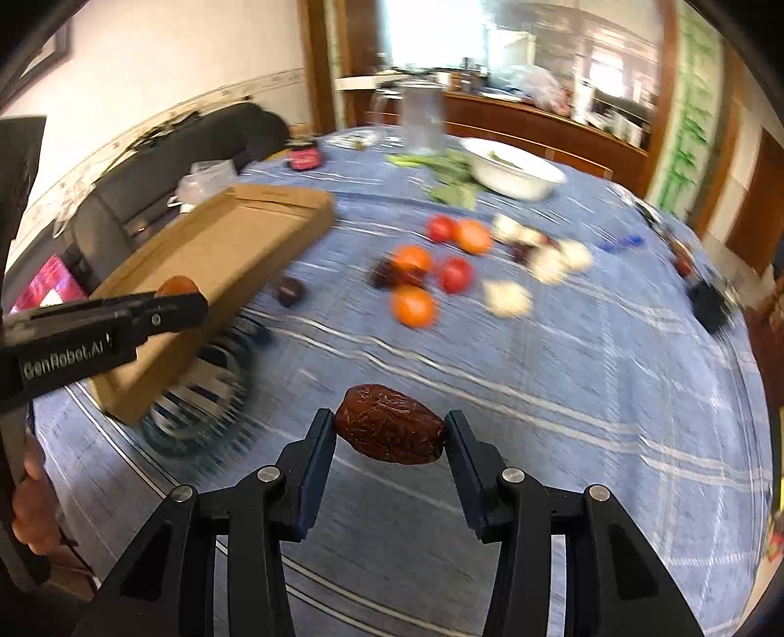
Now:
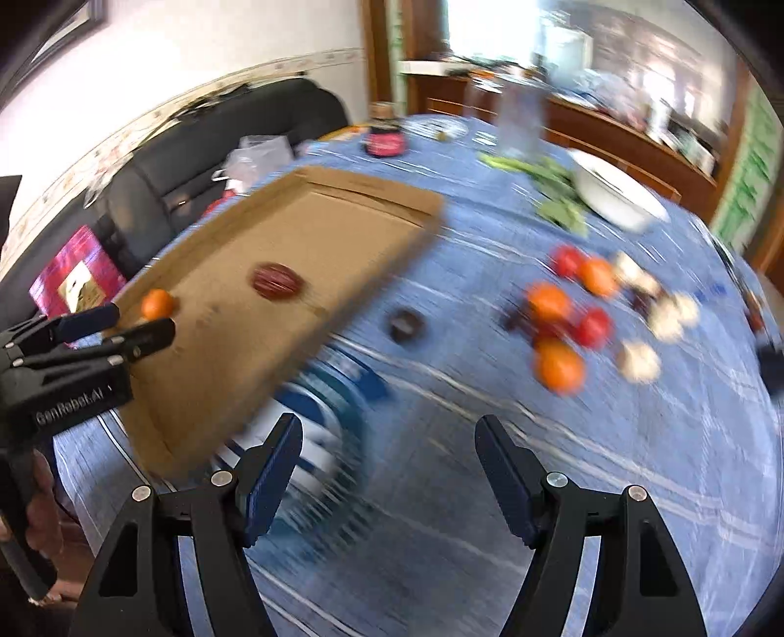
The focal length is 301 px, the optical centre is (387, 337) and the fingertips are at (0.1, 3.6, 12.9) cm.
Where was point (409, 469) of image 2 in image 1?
[285, 393]
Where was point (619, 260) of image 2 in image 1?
[497, 220]
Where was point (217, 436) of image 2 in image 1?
[151, 384]
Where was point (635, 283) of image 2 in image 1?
[514, 238]
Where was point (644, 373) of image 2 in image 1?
[509, 305]
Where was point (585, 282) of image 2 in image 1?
[459, 243]
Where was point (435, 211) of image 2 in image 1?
[327, 207]
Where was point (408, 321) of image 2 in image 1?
[291, 288]
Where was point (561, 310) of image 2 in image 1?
[416, 262]
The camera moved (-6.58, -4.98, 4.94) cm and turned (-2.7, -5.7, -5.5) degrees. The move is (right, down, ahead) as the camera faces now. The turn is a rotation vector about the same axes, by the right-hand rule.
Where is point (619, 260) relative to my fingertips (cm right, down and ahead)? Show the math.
In image 1: (497, 220)
Lens distortion: too large to triangulate
Estimated depth ≈ 21.8 cm
Right of the camera ≈ 22.3 cm
Down from the camera ≈ -7.4 cm
From the fingertips = (right, down, depth) − fingertips = (22.3, -7.4, 21.8) − (0.1, 3.6, 12.9) = (22.2, -11.0, 8.9) cm
Between the fingers? no
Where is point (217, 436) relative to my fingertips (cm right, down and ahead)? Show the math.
In image 1: (151, 384)
Lens distortion: too large to triangulate
Estimated depth ≈ 14.9 cm
Right of the camera ≈ -9.9 cm
Down from the camera ≈ 5.8 cm
From the fingertips = (right, down, depth) − fingertips = (-9.9, 5.8, 14.9) − (0.1, 3.6, 12.9) = (-10.0, 2.2, 2.0) cm
Between the fingers? no
